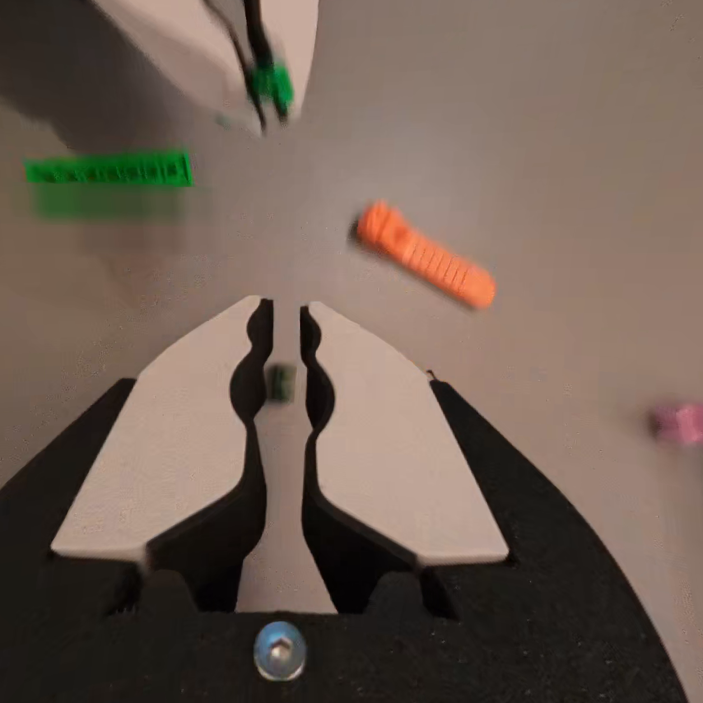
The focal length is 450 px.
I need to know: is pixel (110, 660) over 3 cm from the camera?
Yes
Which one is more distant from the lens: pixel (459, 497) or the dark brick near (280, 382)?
Comparing the dark brick near (280, 382) and pixel (459, 497), the more distant object is the dark brick near (280, 382).
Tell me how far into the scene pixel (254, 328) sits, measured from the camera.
The depth at pixel (254, 328) is 11.1 cm.
